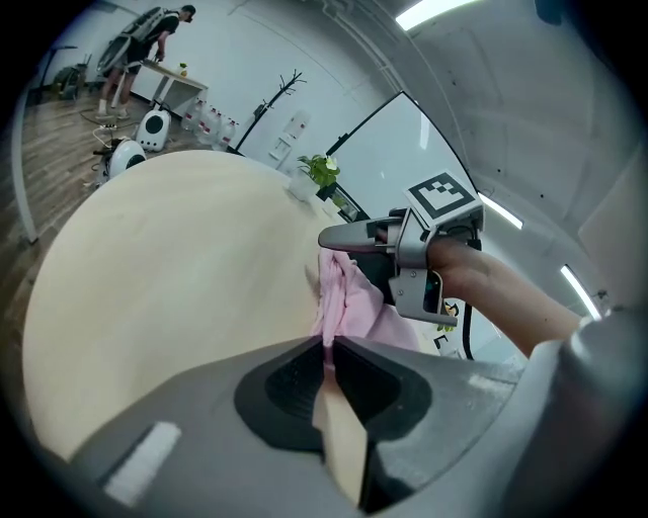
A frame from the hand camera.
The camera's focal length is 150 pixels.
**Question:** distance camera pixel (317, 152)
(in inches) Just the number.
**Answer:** 93.5

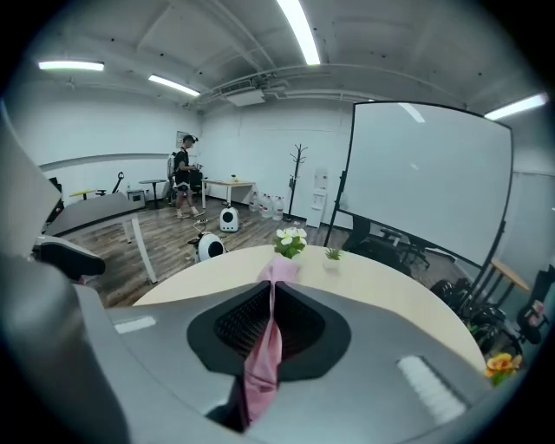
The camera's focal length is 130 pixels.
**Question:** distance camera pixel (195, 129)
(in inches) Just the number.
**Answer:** 142.7

